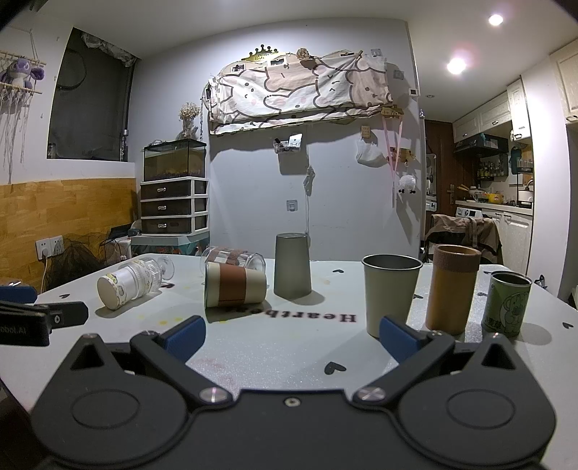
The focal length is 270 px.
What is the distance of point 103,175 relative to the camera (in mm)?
1192

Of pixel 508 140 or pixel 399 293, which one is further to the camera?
pixel 508 140

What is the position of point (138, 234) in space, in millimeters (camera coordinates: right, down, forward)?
(-834, -92, 1264)

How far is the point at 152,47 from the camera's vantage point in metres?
1.19

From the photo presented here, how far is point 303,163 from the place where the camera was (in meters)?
1.27

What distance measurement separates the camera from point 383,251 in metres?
1.29

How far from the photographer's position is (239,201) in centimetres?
137.5

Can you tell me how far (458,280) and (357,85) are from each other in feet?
3.83

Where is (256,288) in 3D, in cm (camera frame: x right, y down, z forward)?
(-6.3, 6.1, 43.8)

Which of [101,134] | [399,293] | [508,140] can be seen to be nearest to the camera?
[399,293]

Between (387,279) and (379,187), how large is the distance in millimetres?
1023

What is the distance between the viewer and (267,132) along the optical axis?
126.9 cm

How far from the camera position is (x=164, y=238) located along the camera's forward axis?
3.828 ft

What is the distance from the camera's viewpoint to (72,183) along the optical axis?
96.6 centimetres

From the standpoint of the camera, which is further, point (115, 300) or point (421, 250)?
point (421, 250)

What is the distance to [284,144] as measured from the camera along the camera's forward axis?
4.078 ft

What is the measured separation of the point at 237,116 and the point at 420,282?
3.838ft

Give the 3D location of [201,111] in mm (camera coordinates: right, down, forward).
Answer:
(-525, -786, 1298)

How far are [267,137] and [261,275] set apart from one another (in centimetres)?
103.2

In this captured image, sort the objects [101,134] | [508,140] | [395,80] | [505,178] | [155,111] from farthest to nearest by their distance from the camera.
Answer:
[505,178] → [508,140] → [155,111] → [101,134] → [395,80]

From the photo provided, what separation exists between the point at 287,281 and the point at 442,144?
3413 millimetres

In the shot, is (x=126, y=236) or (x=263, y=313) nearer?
(x=263, y=313)

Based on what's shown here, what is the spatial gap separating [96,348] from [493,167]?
3573mm
